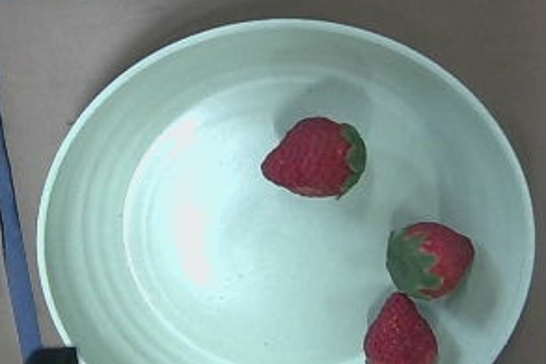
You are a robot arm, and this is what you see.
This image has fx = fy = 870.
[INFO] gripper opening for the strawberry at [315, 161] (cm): 3.1
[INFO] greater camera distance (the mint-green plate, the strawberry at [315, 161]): mint-green plate
